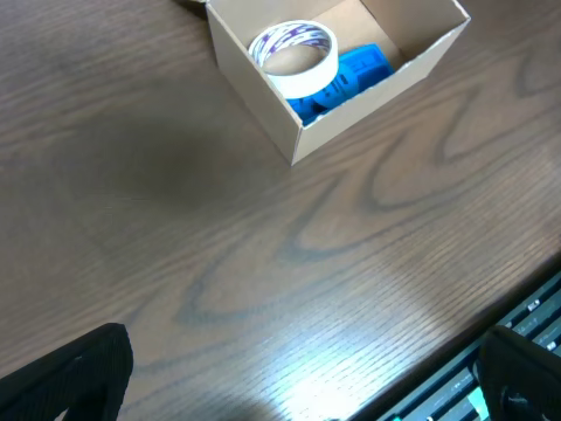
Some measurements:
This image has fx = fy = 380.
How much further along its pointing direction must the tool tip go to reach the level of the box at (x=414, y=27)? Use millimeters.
Roughly 369 millimeters.

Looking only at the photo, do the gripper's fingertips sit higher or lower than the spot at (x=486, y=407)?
Higher.

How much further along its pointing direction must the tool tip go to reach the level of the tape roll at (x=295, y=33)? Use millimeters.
Roughly 374 millimeters.

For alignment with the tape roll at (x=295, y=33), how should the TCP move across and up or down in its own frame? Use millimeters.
Left 9 millimeters; up 65 millimeters.

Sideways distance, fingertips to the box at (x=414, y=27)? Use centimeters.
Right 11.6 centimeters.

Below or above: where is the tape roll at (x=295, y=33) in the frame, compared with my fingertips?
Above.

